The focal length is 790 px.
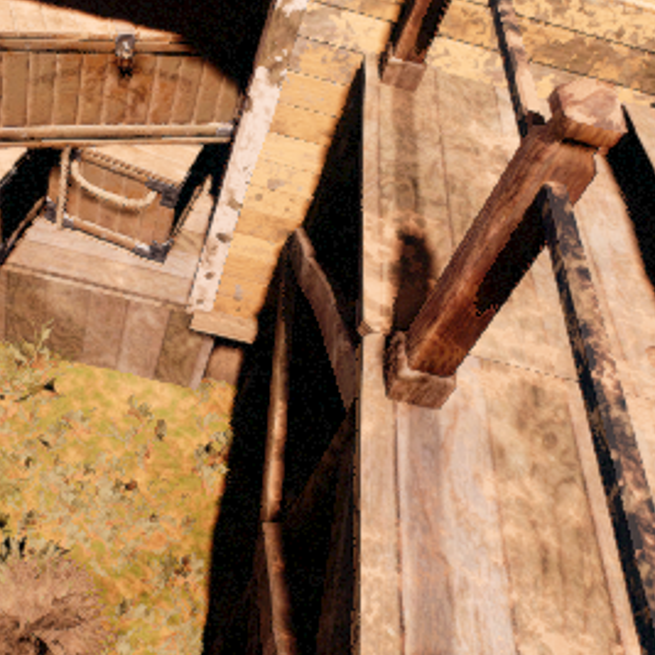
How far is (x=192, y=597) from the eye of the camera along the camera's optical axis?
5.45 m

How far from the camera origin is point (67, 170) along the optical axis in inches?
210

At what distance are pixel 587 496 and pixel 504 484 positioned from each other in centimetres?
28

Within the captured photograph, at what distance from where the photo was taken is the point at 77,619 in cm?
483

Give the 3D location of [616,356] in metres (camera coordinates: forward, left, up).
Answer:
(3.11, -1.07, -0.09)

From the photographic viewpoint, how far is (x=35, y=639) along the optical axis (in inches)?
185

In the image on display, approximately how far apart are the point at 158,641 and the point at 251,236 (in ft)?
8.81

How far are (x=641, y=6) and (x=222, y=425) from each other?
13.6 feet

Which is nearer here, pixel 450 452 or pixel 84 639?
pixel 450 452

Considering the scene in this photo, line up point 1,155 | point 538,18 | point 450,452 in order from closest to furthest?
point 450,452 → point 538,18 → point 1,155

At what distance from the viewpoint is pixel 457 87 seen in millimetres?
4067

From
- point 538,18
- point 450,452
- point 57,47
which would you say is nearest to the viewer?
point 450,452

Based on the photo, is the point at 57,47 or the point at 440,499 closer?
the point at 440,499

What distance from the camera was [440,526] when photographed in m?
2.40

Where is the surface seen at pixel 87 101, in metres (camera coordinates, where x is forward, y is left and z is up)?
(4.93, 1.60, 1.50)

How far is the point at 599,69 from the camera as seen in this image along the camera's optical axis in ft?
13.6

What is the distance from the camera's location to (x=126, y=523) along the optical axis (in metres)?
5.60

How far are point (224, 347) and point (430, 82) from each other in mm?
2948

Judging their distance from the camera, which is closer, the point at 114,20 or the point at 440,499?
the point at 440,499

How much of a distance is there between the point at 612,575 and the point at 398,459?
0.69 m

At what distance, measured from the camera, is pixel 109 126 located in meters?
5.15

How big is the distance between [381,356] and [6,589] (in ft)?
11.0

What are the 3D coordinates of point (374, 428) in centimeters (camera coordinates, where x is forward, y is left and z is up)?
(254, -13, -30)
